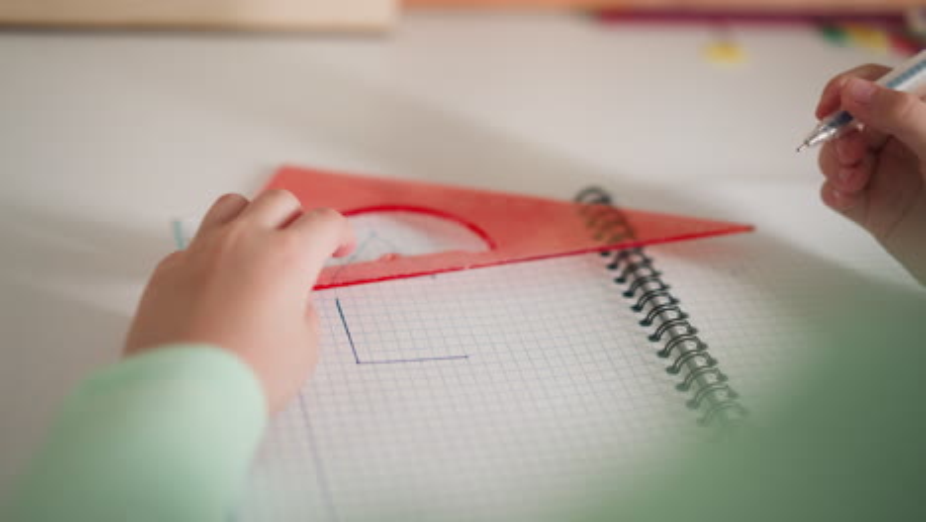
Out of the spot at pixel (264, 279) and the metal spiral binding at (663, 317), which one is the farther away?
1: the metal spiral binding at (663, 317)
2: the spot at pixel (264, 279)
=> 1
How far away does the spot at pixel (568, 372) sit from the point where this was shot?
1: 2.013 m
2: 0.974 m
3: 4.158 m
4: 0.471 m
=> 4
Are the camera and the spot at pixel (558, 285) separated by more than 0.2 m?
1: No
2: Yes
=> 2
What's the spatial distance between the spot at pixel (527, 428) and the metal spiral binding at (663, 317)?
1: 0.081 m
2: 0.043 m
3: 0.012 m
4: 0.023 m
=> 1
